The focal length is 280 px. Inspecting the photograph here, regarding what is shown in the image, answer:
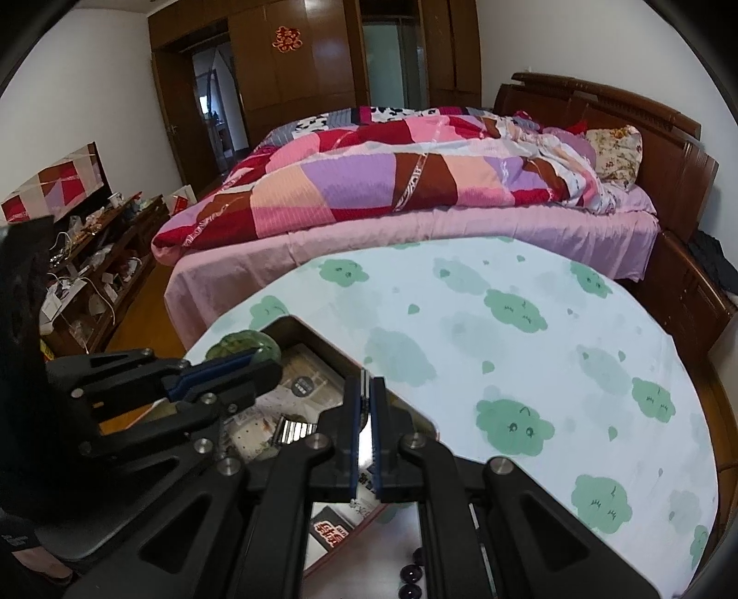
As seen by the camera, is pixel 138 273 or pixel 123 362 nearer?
pixel 123 362

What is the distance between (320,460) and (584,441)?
0.685 feet

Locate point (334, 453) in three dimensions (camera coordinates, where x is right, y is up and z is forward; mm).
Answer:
(-8, -42, 77)

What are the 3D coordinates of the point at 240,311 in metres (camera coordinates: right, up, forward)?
(-0.128, 0.004, 0.282)

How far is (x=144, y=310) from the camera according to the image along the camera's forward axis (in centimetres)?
130.3

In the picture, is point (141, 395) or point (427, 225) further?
point (427, 225)

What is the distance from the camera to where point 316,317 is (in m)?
0.271

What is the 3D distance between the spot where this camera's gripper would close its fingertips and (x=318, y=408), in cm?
8.9

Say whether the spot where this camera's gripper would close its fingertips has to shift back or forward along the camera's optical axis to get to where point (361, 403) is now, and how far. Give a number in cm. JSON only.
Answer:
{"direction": "back", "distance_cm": 2.2}

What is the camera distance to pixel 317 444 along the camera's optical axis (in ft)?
0.252

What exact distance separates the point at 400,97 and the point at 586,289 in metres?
3.860

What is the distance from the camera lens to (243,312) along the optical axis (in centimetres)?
28.1

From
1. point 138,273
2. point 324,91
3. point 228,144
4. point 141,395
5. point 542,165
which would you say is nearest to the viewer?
point 141,395

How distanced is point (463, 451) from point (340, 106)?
10.436 feet

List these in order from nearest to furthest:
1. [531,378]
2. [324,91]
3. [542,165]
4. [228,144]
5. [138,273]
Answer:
[531,378]
[542,165]
[138,273]
[324,91]
[228,144]

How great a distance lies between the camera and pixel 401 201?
27.49 inches

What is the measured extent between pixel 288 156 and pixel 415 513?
3.293 feet

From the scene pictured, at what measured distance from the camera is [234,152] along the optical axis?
367.9 centimetres

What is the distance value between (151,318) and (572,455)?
67.29 inches

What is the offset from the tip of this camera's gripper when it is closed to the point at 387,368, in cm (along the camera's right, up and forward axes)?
(2.1, -0.8, 10.0)

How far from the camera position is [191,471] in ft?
0.204

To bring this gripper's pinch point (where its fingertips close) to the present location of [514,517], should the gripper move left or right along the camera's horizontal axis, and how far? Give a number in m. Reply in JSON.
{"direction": "right", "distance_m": 0.034}

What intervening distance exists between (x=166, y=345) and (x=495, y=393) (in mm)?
1365

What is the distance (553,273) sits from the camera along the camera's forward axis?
0.272m

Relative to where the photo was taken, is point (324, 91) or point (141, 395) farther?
point (324, 91)

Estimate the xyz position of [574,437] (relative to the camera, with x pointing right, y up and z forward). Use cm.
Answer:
(16.6, -9.5, 15.6)

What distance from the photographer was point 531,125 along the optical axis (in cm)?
125.2
